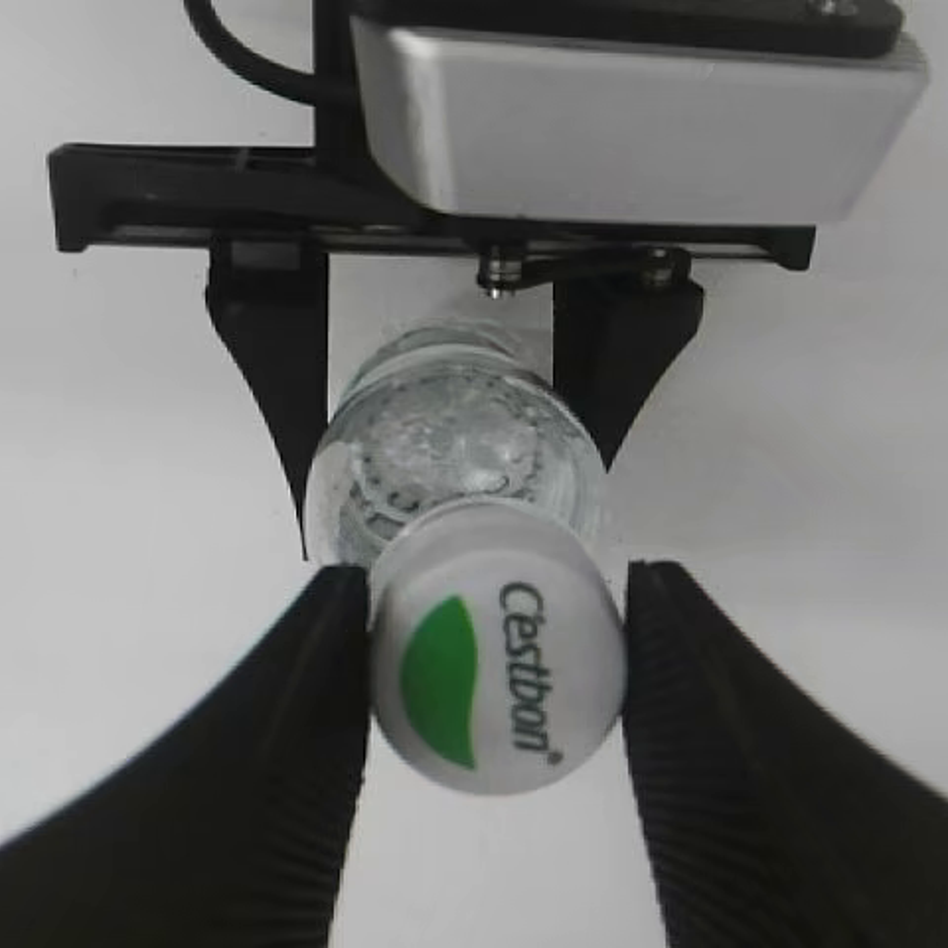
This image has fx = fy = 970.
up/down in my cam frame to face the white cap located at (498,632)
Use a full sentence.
In this camera frame, the fingers aim at the white cap located at (498,632) once they move up.
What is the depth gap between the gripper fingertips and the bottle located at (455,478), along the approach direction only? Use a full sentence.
The bottle located at (455,478) lies ahead of the gripper tips, along the gripper axis, by 3.8 cm.
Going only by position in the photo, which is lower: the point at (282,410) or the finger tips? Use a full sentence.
In the photo, the finger tips appear lower than the point at (282,410).
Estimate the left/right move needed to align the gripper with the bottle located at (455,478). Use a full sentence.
Centering the tool tip on the bottle located at (455,478) calls for a sideways translation of 0.7 cm to the left.
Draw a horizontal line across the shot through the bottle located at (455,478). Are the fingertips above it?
No.
